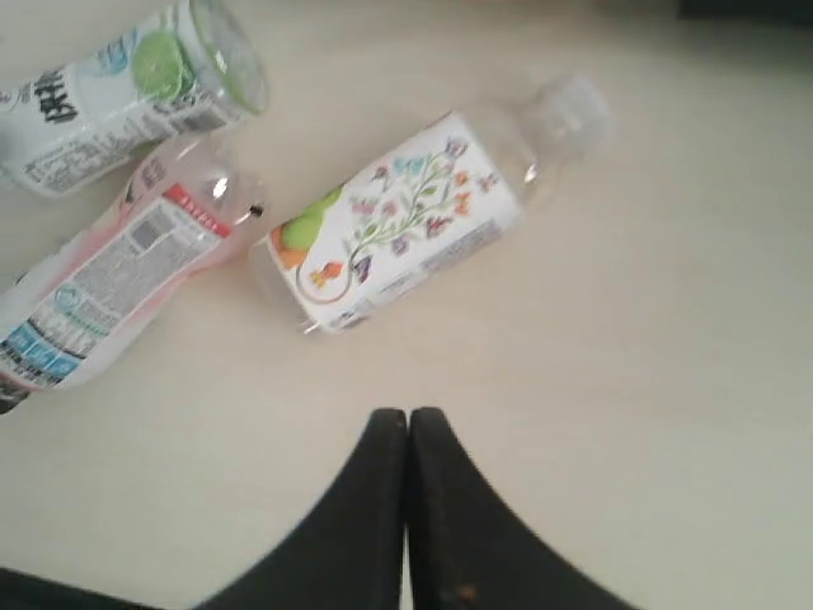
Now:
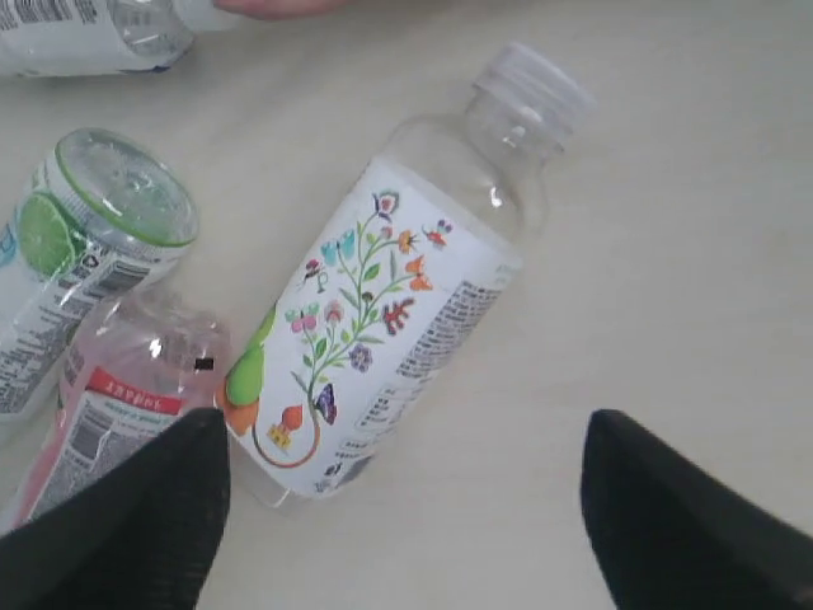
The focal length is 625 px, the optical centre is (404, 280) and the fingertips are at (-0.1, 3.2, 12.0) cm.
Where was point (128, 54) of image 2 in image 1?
out of view
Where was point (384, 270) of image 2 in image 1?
[438, 192]
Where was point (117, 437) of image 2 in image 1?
[172, 240]
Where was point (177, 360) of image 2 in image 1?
[236, 200]
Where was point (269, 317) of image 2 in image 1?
[333, 194]
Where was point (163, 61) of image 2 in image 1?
out of view
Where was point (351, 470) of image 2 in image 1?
[353, 322]
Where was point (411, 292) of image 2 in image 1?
[453, 214]
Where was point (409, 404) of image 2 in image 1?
[410, 291]
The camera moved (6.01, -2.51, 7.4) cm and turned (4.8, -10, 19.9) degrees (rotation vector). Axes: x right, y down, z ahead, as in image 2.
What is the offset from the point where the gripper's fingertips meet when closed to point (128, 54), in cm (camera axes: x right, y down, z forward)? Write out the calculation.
In image 1: out of view, so can't triangulate
Estimated depth ≈ 28.3 cm
Right of the camera ≈ -12.3 cm
Down from the camera ≈ -10.1 cm
From the fingertips = (right, down, depth) − fingertips = (-12.3, -10.1, 28.3) − (-0.1, 3.2, 12.0) = (-12.2, -13.3, 16.3) cm
Would the fingertips close on that exact spot? no
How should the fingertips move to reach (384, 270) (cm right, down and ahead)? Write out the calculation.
In image 1: (438, 192)
Lens distortion: small
With the camera's turn undone = (438, 192) rotated by (-4.8, 10, -19.9) degrees = (523, 217)
Parallax in x = 523 − 384 = 139 px
Pixels from centre = 523 − 404 = 119 px
Depth = (focal length × move right − pixels from centre × move ahead) / parallax = (625 × 6.01 − 119 × 7.4) / 139 = (3756.25 − 880.6) / 139 = 2875.65 / 139 = 20.7 cm
Right of the camera = (x − centre x) × depth / focal length = (384 − 404) × 20.7 / 625 = -0.7 cm
Down from the camera = (y − centre y) × depth / focal length = (270 − 280) × 20.7 / 625 = -0.3 cm
From the fingertips = (right, down, depth) − fingertips = (-0.7, -0.3, 20.7) − (-0.1, 3.2, 12.0) = (-0.6, -3.5, 8.7) cm
Would the fingertips close on that exact spot? no
